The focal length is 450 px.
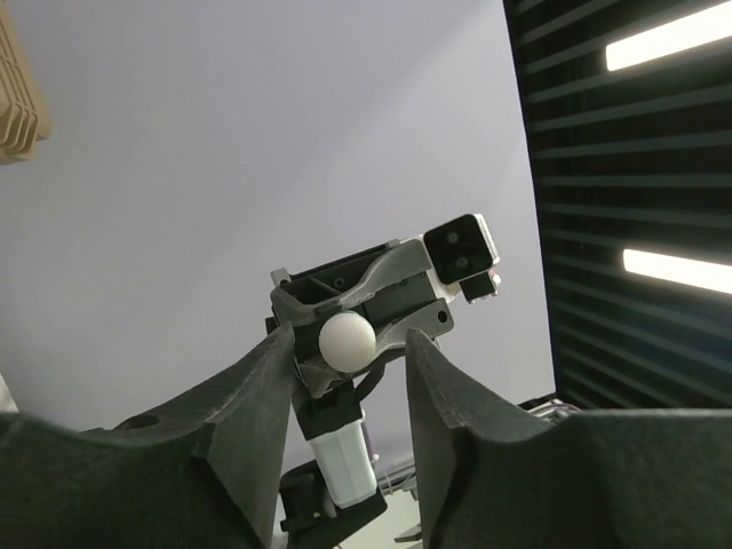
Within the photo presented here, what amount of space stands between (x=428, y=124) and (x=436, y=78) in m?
0.078

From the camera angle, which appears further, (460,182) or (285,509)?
(460,182)

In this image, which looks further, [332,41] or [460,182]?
[460,182]

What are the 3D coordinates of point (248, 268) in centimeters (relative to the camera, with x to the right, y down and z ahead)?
(-20.5, -2.0, 75.8)

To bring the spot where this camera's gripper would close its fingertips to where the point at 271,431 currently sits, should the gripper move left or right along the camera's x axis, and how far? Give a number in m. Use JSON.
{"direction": "left", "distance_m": 0.018}

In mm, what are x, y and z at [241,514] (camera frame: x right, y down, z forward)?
(-25, 45, 85)

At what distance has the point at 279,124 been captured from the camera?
72.7 cm

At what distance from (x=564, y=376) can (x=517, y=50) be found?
2.030m

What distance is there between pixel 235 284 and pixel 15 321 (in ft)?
1.086

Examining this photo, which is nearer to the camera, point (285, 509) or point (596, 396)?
point (285, 509)

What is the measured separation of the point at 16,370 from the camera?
693 millimetres

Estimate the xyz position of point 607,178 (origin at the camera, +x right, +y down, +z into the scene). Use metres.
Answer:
(1.150, -0.487, 2.150)

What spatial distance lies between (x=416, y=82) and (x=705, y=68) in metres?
1.542

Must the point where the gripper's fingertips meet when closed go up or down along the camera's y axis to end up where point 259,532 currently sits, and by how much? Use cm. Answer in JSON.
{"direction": "down", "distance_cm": 3.7}

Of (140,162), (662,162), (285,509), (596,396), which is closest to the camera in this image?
(285,509)

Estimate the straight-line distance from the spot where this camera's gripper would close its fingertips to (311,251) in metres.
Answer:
0.641

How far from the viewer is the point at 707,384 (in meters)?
2.042

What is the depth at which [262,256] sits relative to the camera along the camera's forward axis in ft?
2.493

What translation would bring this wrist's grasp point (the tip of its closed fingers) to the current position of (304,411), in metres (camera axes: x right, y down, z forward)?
(-0.049, 0.093, 0.231)

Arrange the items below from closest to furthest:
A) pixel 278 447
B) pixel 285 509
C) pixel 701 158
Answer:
pixel 278 447, pixel 285 509, pixel 701 158

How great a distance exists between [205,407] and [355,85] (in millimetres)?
747

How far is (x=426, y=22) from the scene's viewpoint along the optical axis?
0.751m

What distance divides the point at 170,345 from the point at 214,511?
2.464 feet

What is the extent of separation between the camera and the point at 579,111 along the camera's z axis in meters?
2.223

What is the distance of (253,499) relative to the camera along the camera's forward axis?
94 mm

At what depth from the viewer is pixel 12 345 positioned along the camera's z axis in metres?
0.685

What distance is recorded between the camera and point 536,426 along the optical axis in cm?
7.0
